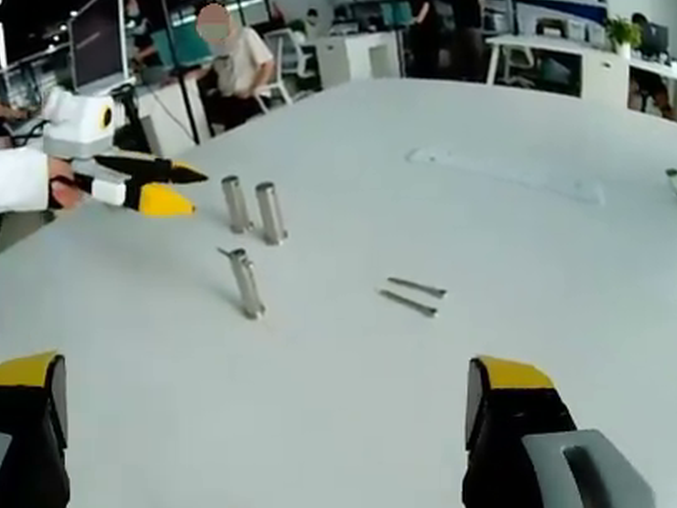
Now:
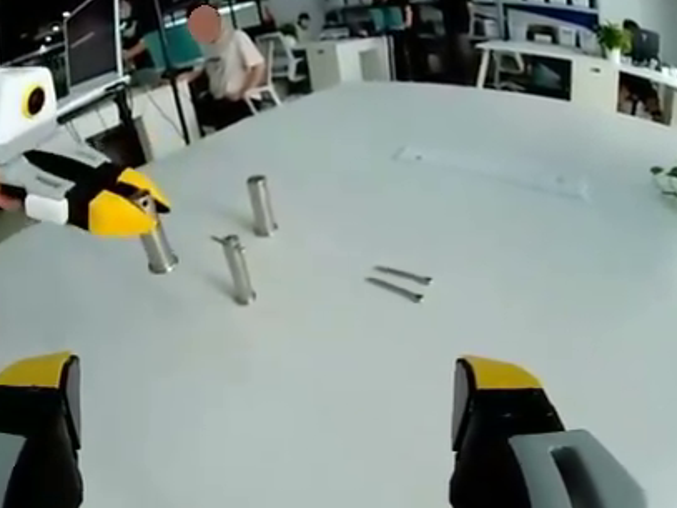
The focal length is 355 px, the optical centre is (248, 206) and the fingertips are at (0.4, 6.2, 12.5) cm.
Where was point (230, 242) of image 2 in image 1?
[237, 256]
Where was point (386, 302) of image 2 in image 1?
[398, 317]
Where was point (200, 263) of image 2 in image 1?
[206, 275]
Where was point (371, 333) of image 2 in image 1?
[383, 350]
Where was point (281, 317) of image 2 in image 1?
[292, 332]
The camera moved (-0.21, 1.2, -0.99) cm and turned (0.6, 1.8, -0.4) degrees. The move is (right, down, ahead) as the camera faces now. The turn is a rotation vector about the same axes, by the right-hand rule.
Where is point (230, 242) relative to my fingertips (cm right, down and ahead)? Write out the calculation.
Match in image 1: (237, 256)
Lens distortion: small
Corrected for the turn = (237, 256) rotated by (-0.6, -1.8, 0.4) degrees = (225, 260)
Shift in y = 260 - 242 = 18 px
Pixels from centre = 260 - 206 = 54 px
Depth = (focal length * move down - pixels from centre * move ahead) / shift = (355 * 1.2 - 54 * (-0.99)) / 18 = (426 - (-53.46)) / 18 = 479.46 / 18 = 26.6 cm
Right of the camera = (x - centre x) * depth / focal length = (230 - 248) * 26.6 / 355 = -1.3 cm
Down from the camera = (y - centre y) * depth / focal length = (242 - 206) * 26.6 / 355 = 2.7 cm
Offset = (right, down, depth) - fingertips = (-1.3, 2.7, 26.6) - (0.4, 6.2, 12.5) = (-1.7, -3.5, 14.1) cm
If I closed now, would that point be between the fingertips? no
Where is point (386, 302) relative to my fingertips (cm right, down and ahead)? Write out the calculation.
Match in image 1: (398, 317)
Lens distortion: too large to triangulate
Estimated depth ≈ 25.8 cm
Right of the camera ≈ 10.9 cm
Down from the camera ≈ 7.6 cm
Offset = (right, down, depth) - fingertips = (10.9, 7.6, 25.8) - (0.4, 6.2, 12.5) = (10.5, 1.4, 13.3) cm
If I closed now, would that point be between the fingertips? no
